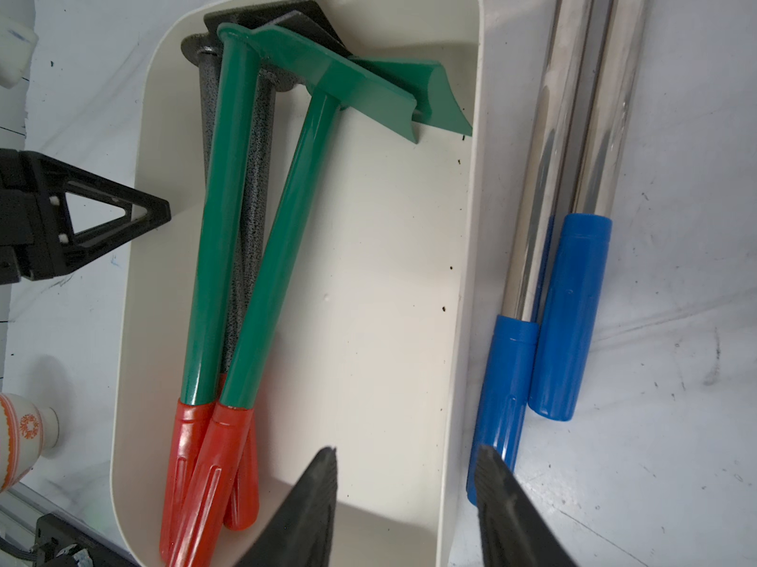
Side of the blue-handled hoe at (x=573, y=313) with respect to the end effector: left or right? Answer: Right, no doubt.
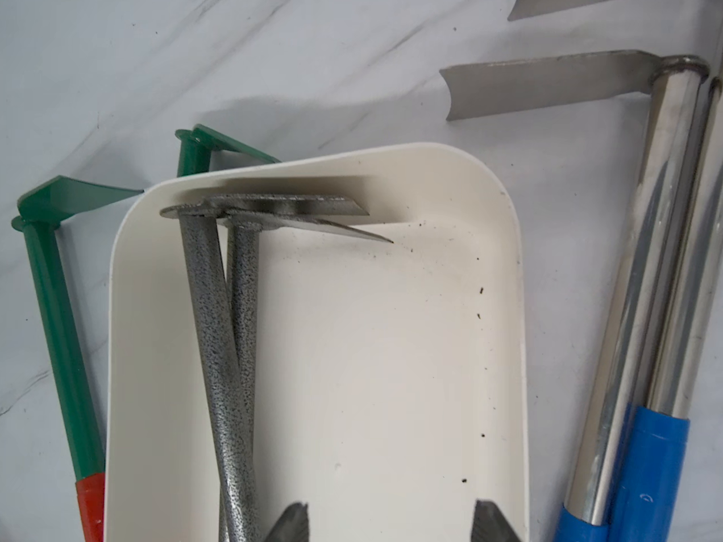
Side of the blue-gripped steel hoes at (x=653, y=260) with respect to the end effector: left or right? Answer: Right, no doubt.
